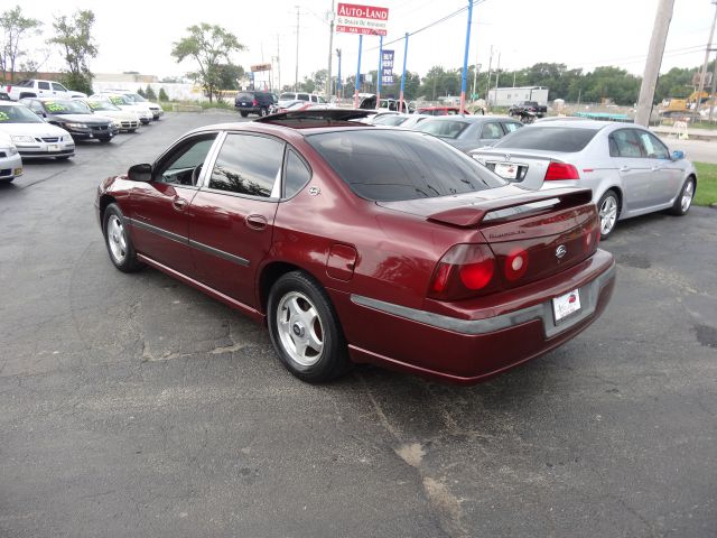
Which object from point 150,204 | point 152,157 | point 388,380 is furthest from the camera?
point 152,157

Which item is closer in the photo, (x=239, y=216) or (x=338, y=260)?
(x=338, y=260)

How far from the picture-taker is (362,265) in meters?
2.89

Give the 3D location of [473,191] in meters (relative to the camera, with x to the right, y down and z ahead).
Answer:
(0.74, -0.50, 3.63)

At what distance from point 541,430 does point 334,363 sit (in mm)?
1197

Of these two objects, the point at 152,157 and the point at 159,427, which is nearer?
the point at 159,427

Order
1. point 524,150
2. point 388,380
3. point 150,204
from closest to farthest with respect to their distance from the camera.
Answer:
point 388,380 < point 150,204 < point 524,150

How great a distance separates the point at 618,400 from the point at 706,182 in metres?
11.4

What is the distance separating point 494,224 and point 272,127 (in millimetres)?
1809

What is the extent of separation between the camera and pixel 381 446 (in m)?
2.87

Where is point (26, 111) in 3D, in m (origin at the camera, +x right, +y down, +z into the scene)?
(-8.42, -3.99, 14.19)

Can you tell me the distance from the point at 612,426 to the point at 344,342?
153cm

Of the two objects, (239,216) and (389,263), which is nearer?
(389,263)

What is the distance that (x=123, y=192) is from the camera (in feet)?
16.9

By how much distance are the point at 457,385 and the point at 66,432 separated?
2.07 m

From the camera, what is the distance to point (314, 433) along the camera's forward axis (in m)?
2.99

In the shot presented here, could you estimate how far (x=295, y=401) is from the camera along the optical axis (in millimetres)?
3293

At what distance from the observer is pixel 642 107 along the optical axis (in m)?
12.4

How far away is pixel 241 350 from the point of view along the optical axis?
3969 millimetres

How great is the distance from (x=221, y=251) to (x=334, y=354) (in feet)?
3.96

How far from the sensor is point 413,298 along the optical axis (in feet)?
8.92

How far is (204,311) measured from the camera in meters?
4.68

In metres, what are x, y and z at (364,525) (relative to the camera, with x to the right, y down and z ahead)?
(0.03, 1.07, 2.33)
